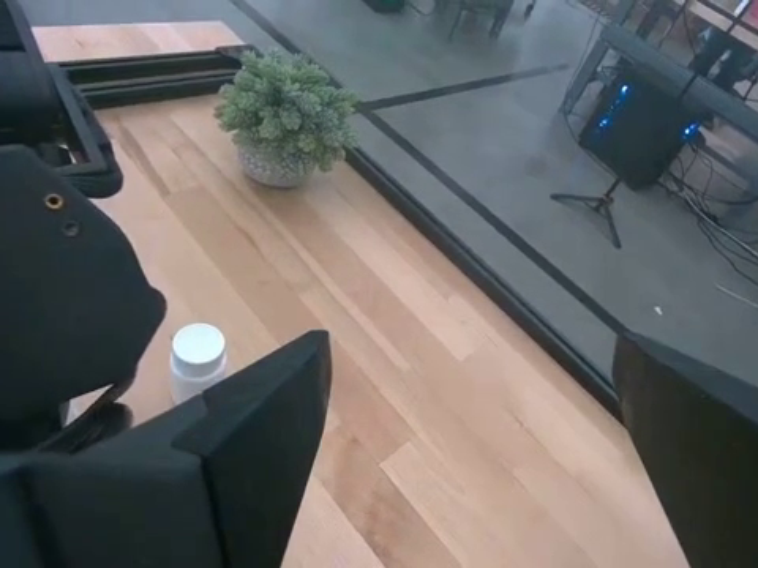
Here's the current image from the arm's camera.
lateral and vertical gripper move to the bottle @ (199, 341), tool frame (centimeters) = 17.8 to the left, 11.9 down
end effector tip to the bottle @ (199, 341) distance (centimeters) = 32.2
